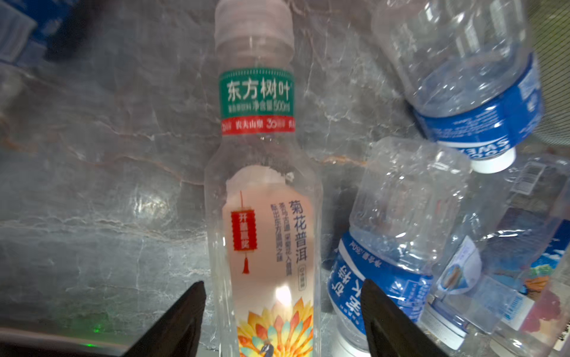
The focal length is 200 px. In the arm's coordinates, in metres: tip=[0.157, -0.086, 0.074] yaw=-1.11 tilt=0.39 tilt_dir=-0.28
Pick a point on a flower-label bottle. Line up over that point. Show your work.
Flower-label bottle: at (265, 247)
Spot straight below the gripper: (283, 290)
Offset right in the picture ≈ -0.008 m
Offset up in the picture ≈ 0.022 m
Picture right, in the arm's axes = (cos(yaw), sin(yaw)) = (cos(-1.11), sin(-1.11)) = (0.445, -0.896)
Picture up, in the arm's axes = (-sin(yaw), cos(yaw)) = (0.896, 0.445)
Move = offset right * picture right + offset up * picture up = -0.008 * (0.445, -0.896) + 0.022 * (0.896, 0.445) = (0.016, 0.017) m
New position = tip + move = (0.157, -0.086) + (0.016, 0.017) = (0.173, -0.069) m
Distance to move = sqrt(0.016^2 + 0.017^2) = 0.023 m
Lined up before the move (within 0.02 m)? 0.023 >= 0.02, so no
